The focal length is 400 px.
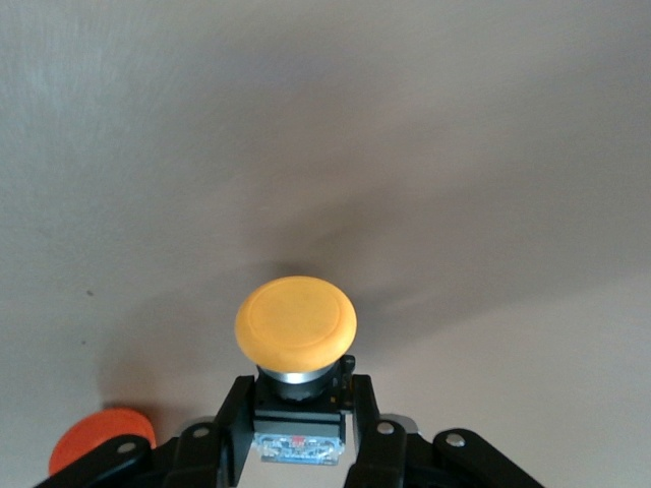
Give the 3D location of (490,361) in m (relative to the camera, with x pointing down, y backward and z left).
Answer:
(0.055, -0.190, -0.079)

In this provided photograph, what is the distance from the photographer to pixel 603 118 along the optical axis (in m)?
0.12

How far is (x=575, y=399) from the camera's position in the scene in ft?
0.68

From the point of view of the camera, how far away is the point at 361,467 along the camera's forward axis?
92 mm

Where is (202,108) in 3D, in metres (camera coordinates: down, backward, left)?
(-0.044, -0.122, 0.039)

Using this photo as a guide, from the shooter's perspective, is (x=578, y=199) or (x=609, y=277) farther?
(x=609, y=277)

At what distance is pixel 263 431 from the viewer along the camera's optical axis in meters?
0.14

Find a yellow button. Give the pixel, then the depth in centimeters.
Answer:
[296,326], 11.8 centimeters

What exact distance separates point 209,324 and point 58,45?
114 mm

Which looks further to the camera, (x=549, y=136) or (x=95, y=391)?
(x=95, y=391)

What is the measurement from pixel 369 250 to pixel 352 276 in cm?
1.4

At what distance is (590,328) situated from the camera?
17.8cm

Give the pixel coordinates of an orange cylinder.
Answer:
[100,440]

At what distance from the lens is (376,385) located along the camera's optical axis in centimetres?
20.0

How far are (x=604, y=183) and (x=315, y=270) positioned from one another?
0.11 m

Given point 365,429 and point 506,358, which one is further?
point 506,358

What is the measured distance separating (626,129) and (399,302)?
10.0cm

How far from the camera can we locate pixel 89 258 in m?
0.15

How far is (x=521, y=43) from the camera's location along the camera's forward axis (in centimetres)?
11.2
